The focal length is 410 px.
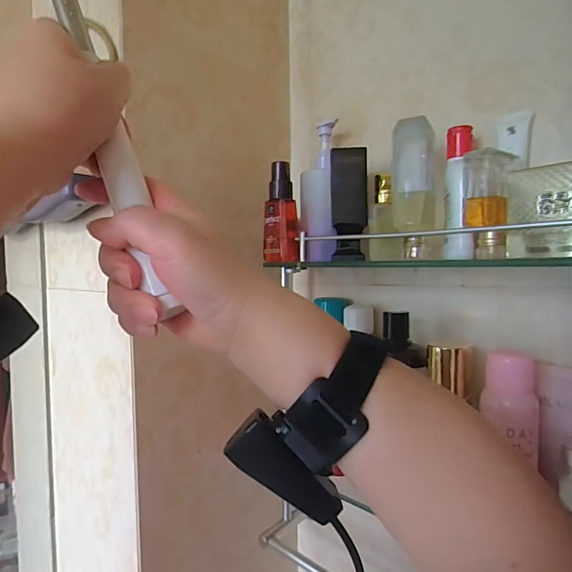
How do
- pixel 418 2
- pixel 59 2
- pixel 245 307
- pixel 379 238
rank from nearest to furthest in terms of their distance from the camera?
pixel 245 307 < pixel 59 2 < pixel 379 238 < pixel 418 2

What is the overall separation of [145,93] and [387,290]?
352 mm

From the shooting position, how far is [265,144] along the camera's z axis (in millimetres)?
566

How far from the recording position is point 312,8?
561mm

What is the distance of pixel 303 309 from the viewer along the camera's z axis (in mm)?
217

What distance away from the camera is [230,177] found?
1.713 feet

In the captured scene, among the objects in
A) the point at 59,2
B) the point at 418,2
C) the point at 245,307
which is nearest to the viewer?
the point at 245,307

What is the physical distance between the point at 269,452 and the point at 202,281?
108 mm

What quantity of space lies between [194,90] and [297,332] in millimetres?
384

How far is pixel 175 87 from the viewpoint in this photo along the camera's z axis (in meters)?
0.459

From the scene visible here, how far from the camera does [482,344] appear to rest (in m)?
0.423

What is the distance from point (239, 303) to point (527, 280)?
331mm

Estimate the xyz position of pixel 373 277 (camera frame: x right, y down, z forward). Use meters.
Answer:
(0.110, -0.011, 0.519)

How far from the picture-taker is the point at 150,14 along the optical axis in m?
0.431

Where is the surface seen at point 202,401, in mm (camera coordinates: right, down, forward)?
(-98, 136, 487)

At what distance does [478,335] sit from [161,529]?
1.330 ft

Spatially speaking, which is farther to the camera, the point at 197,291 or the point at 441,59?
the point at 441,59

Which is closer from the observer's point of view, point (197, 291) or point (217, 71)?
point (197, 291)

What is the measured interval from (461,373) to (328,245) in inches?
8.28

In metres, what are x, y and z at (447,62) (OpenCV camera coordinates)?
(0.172, -0.238, 0.440)

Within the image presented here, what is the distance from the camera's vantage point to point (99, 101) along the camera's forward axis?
0.218 m

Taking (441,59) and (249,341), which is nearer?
(249,341)

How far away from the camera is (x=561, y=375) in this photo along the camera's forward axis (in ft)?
1.187
